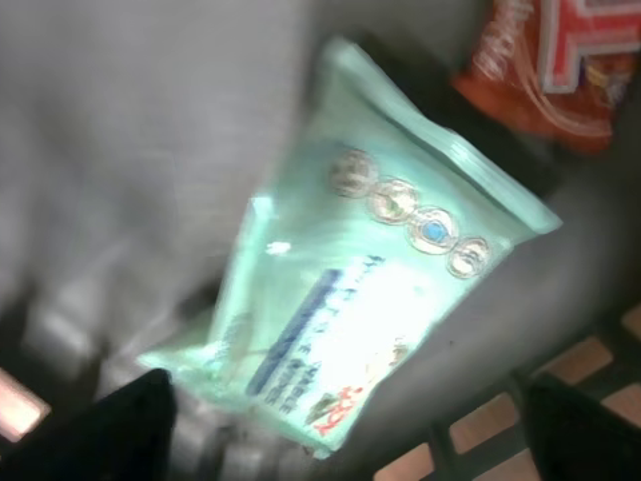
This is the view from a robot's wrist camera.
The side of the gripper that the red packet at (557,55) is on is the right.
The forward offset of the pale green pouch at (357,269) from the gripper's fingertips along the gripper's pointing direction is 4.5 cm.
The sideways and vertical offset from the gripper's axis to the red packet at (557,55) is 6.0 cm to the right and 6.6 cm up.
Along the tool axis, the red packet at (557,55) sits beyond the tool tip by 6.1 cm.
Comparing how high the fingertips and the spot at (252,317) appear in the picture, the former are lower.
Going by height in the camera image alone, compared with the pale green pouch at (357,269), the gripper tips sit lower.
